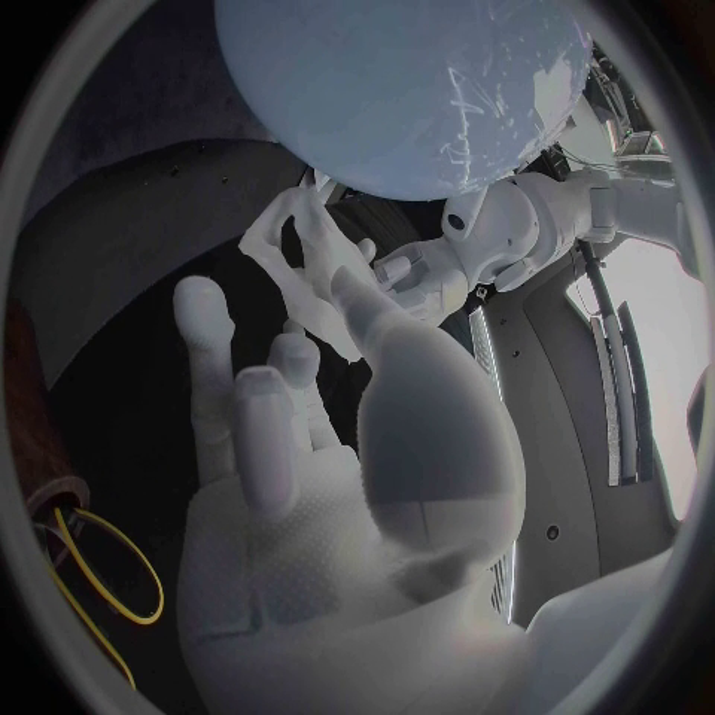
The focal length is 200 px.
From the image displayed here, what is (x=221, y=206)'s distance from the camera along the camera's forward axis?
178 millimetres

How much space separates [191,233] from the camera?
163 millimetres

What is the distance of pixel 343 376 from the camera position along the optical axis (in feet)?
2.421

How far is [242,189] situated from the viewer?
7.42 inches
